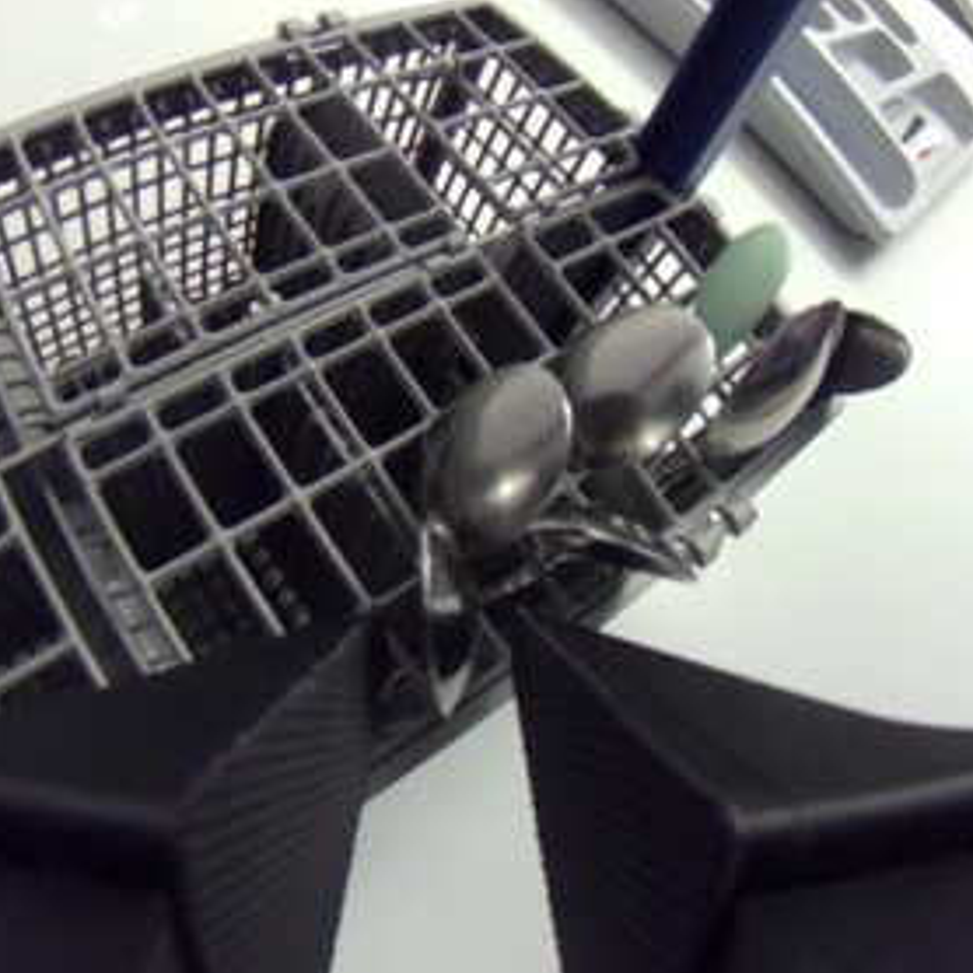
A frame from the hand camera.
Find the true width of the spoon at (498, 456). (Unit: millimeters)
Somewhere near 21 mm.
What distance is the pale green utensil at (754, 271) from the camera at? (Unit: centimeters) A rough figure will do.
Around 15 cm.
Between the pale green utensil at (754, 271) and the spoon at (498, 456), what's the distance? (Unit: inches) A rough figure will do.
Estimated: 3 in.
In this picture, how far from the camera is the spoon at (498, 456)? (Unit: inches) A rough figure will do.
5 in from the camera.
